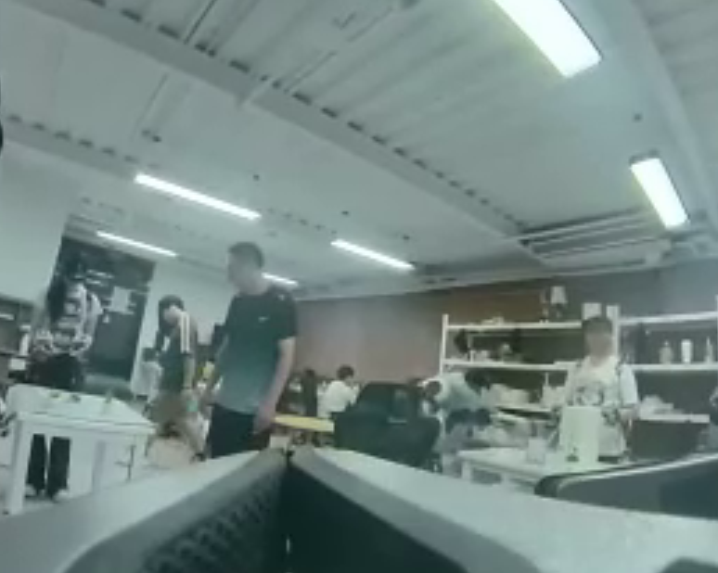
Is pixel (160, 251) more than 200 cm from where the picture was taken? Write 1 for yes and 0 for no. 1
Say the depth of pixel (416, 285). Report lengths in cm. 514.0 cm
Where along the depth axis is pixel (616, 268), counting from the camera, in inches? 166.8 in
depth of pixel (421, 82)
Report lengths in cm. 239.6 cm
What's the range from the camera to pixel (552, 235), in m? 4.306 m
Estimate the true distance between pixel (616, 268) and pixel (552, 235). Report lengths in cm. 77.9 cm
